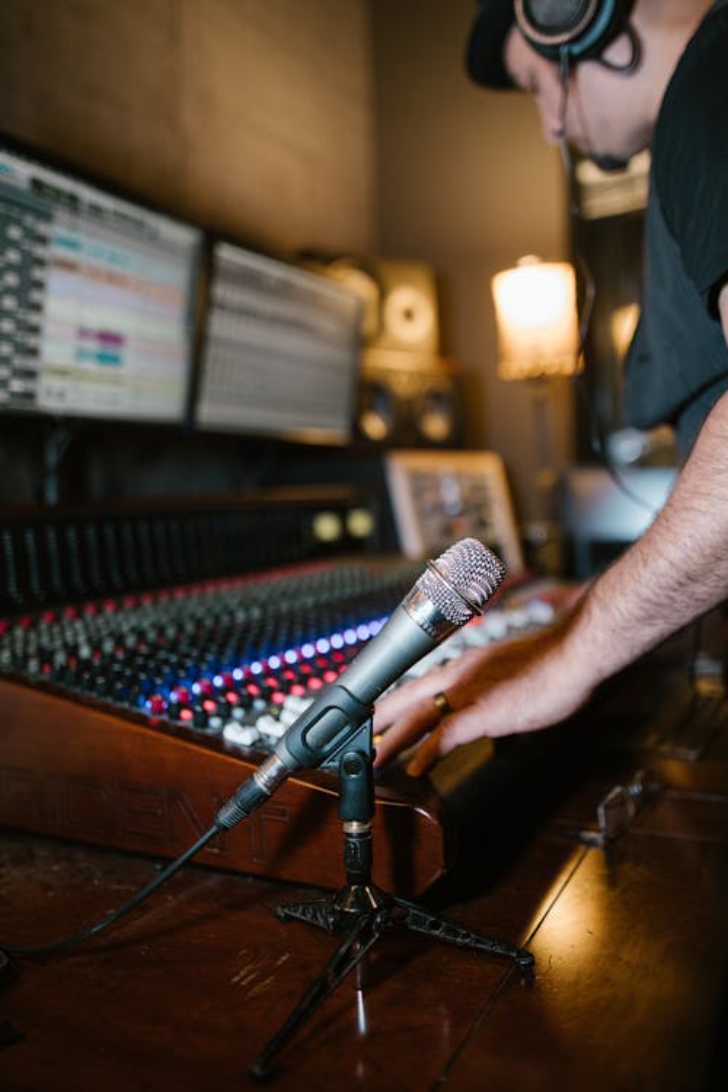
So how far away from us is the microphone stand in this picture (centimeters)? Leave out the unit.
69.4
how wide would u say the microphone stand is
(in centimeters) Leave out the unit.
13.8
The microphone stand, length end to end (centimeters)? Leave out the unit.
20.2
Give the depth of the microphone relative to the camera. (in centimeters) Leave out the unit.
67.3
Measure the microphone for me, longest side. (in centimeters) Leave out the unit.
20.4
